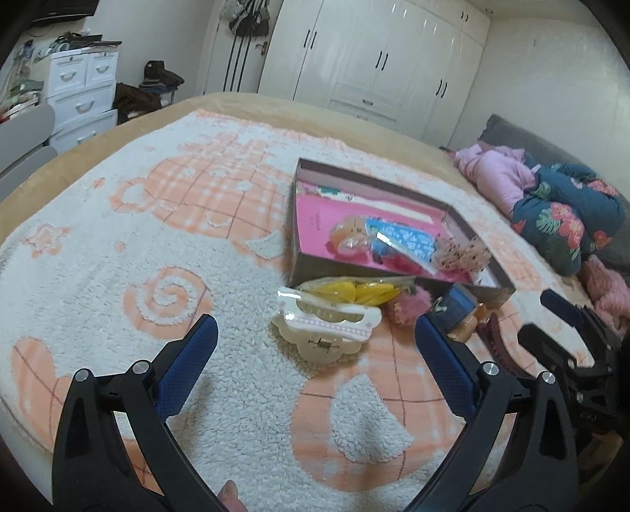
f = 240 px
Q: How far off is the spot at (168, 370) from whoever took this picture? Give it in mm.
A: 63
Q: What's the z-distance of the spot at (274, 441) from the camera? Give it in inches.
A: 4
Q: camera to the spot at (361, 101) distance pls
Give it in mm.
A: 2320
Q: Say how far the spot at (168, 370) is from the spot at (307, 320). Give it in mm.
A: 100
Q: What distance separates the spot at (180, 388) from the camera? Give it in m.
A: 0.07
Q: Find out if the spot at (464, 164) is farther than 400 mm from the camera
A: Yep
